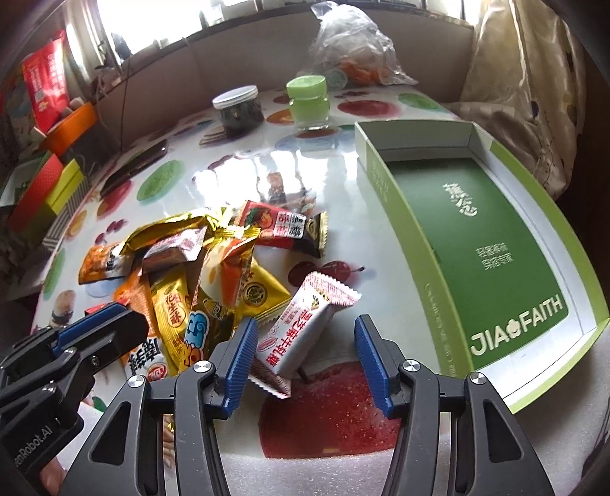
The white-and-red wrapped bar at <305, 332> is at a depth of 11.2 centimeters.
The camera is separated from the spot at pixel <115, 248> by 19.7 centimeters.
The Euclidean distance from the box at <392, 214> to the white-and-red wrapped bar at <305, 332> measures 10.0 centimeters.
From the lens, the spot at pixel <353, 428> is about 9.6 centimeters away.
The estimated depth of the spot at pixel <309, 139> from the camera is 25.6 centimeters.
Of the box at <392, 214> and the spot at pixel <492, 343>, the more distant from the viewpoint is the box at <392, 214>.
